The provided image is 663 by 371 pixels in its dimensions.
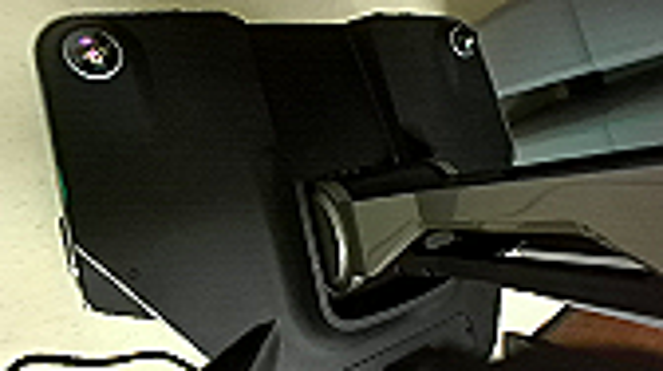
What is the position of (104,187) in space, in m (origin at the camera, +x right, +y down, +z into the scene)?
(-0.241, 0.002, 0.380)

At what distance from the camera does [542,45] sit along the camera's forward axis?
792 millimetres

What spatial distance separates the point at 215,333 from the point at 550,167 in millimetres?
348

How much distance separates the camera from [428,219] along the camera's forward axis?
0.939ft

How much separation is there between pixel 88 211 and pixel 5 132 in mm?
391

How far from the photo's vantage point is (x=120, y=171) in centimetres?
38.9

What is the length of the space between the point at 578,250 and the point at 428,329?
313 millimetres

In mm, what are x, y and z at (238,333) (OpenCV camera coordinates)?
(-98, 157, 380)

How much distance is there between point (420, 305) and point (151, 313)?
1.064 ft

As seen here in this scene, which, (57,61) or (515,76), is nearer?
(57,61)

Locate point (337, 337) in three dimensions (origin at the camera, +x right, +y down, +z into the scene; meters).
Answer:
(0.007, 0.172, 0.406)

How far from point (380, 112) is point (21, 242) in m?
0.632

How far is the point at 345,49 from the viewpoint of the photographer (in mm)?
586

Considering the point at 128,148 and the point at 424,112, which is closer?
the point at 128,148

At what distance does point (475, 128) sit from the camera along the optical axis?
2.019ft

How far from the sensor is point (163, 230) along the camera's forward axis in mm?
391

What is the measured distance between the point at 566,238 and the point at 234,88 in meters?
0.380

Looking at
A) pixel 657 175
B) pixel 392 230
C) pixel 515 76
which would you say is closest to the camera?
pixel 657 175

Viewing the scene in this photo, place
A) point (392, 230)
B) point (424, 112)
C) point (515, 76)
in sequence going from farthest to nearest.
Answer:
1. point (515, 76)
2. point (424, 112)
3. point (392, 230)

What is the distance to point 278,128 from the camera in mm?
499

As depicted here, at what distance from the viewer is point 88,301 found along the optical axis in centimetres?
36.5

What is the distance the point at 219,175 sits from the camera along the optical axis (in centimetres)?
41.9

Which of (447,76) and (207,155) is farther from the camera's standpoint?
(447,76)
